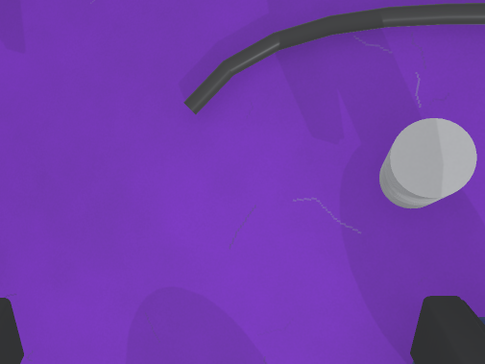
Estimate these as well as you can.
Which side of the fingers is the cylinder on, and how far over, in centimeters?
5.4 cm to the right.
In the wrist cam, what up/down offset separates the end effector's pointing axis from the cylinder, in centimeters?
3.1 cm up.
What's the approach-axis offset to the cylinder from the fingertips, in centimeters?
2.5 cm.
